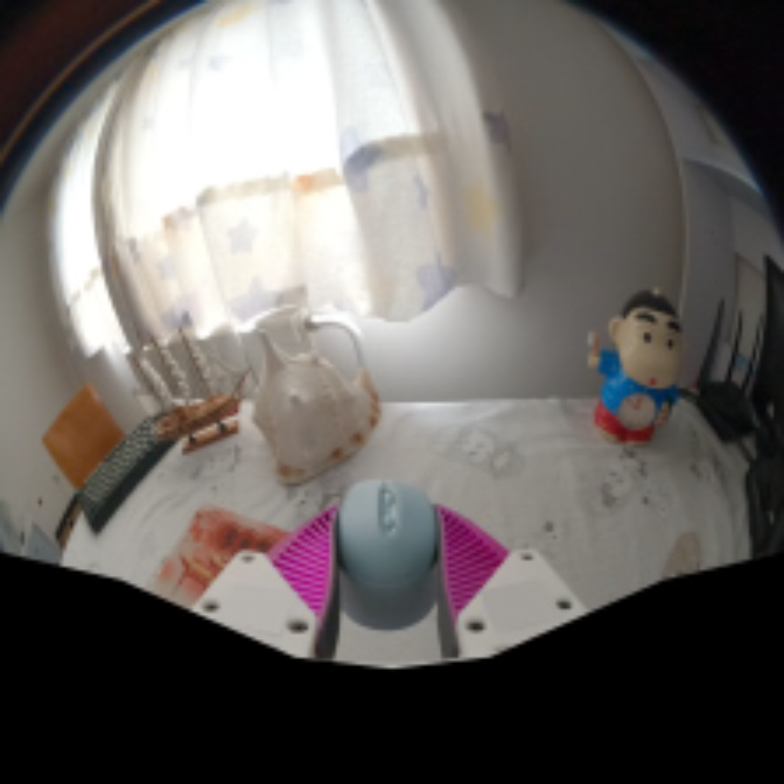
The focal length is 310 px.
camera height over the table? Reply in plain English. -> The camera is at 31.9 centimeters.
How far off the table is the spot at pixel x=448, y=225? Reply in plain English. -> Its height is 25.9 centimeters.
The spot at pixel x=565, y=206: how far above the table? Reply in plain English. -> Its height is 30.7 centimeters.
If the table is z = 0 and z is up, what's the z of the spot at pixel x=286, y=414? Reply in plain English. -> Its height is 10.1 centimeters.
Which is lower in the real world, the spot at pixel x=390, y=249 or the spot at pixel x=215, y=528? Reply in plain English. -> It's the spot at pixel x=215, y=528.
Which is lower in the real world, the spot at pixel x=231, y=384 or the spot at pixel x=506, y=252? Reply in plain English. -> The spot at pixel x=231, y=384 is lower.
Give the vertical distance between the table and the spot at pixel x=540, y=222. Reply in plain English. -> Its height is 26.7 centimeters.
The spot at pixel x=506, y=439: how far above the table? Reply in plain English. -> Its height is 0.0 centimeters.
